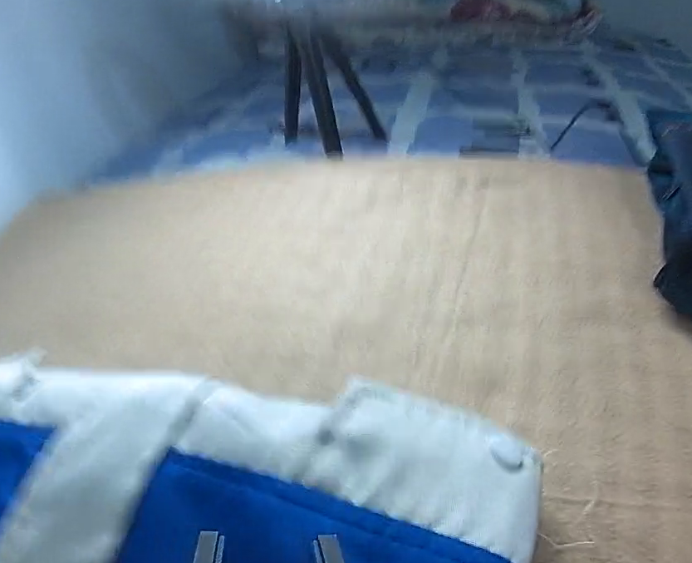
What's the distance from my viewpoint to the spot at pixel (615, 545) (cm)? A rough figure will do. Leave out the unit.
17
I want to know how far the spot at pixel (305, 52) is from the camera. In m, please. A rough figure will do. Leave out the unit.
0.55
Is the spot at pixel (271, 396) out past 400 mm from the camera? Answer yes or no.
No.
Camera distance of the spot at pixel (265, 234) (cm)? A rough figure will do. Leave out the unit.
39
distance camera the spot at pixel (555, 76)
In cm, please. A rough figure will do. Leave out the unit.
67
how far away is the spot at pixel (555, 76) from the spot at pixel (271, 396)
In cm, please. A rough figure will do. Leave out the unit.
65
